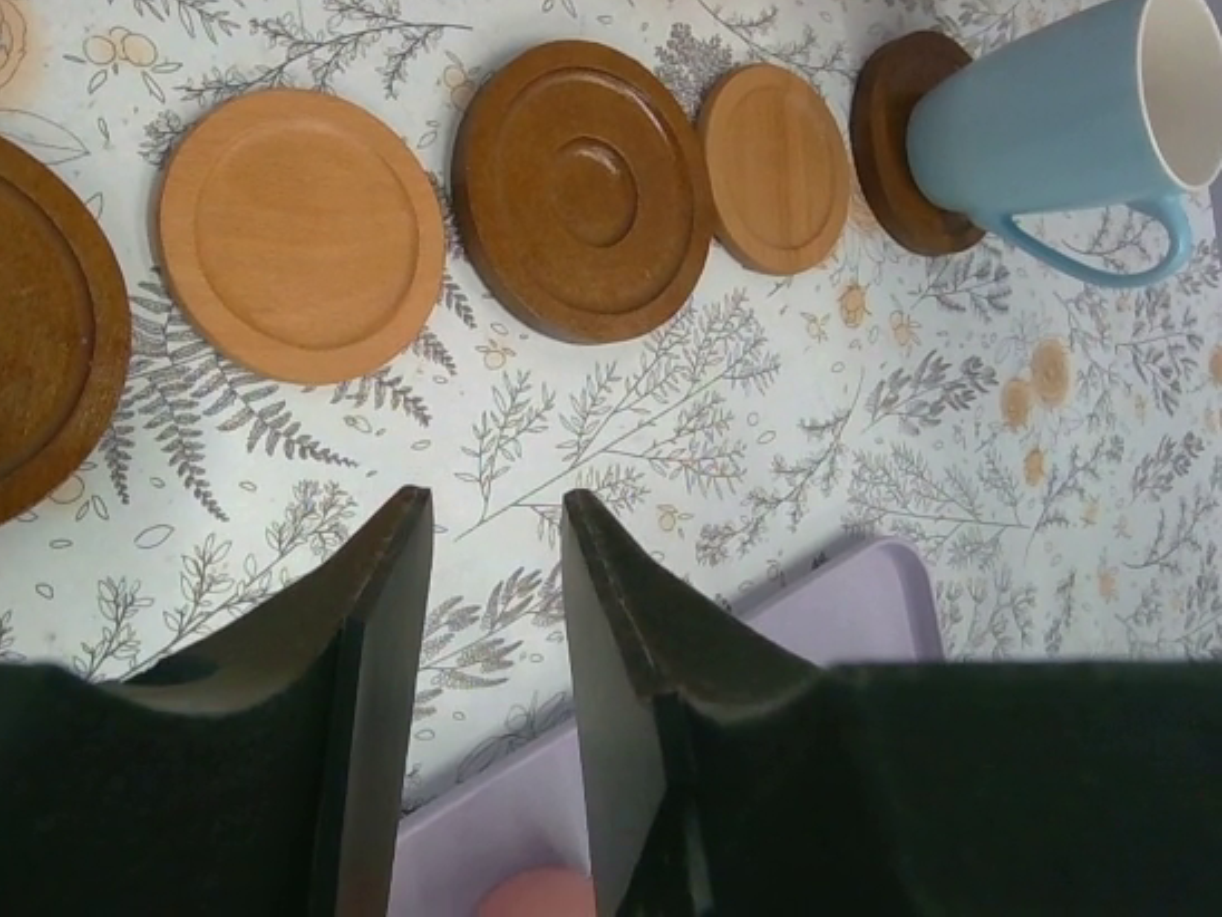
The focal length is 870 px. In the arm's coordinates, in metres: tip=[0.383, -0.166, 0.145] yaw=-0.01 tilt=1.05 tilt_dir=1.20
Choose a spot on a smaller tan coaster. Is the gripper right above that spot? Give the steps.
Smaller tan coaster: pixel (779, 159)
Going straight down, the gripper lands at: (267, 479)
Error right in the picture ≈ 0.212 m
Error up in the picture ≈ 0.133 m
Picture right, in the arm's axes = (cos(yaw), sin(yaw)) = (cos(-0.01), sin(-0.01)) = (1.000, -0.010)
Picture up, in the arm's axes = (-sin(yaw), cos(yaw)) = (0.010, 1.000)
Move = error right × picture right + error up × picture up = 0.212 × (1.000, -0.010) + 0.133 × (0.010, 1.000) = (0.213, 0.131) m
Target = tip + move = (0.383, -0.166) + (0.213, 0.131) = (0.596, -0.035) m
Distance to move = √(0.213² + 0.131²) = 0.250 m
Lined up (within 0.02 m)? 0.250 ≥ 0.02, so no
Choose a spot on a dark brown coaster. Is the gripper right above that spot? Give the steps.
Dark brown coaster: pixel (906, 68)
Going straight down, the gripper lands at: (267, 479)
Error right in the picture ≈ 0.293 m
Error up in the picture ≈ 0.192 m
Picture right, in the arm's axes = (cos(yaw), sin(yaw)) = (cos(-0.01), sin(-0.01)) = (1.000, -0.010)
Picture up, in the arm's axes = (-sin(yaw), cos(yaw)) = (0.010, 1.000)
Move = error right × picture right + error up × picture up = 0.293 × (1.000, -0.010) + 0.192 × (0.010, 1.000) = (0.295, 0.189) m
Target = tip + move = (0.383, -0.166) + (0.295, 0.189) = (0.678, 0.023) m
Distance to move = √(0.295² + 0.189²) = 0.350 m
Lined up (within 0.02 m)? 0.350 ≥ 0.02, so no
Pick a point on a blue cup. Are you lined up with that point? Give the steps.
Blue cup: pixel (1091, 114)
Going straight down, the gripper lands at: (267, 479)
Error right in the picture ≈ 0.285 m
Error up in the picture ≈ 0.140 m
Picture right, in the arm's axes = (cos(yaw), sin(yaw)) = (cos(-0.01), sin(-0.01)) = (1.000, -0.010)
Picture up, in the arm's axes = (-sin(yaw), cos(yaw)) = (0.010, 1.000)
Move = error right × picture right + error up × picture up = 0.285 × (1.000, -0.010) + 0.140 × (0.010, 1.000) = (0.286, 0.137) m
Target = tip + move = (0.383, -0.166) + (0.286, 0.137) = (0.669, -0.029) m
Distance to move = √(0.286² + 0.137²) = 0.317 m
Lined up (within 0.02 m)? 0.317 ≥ 0.02, so no
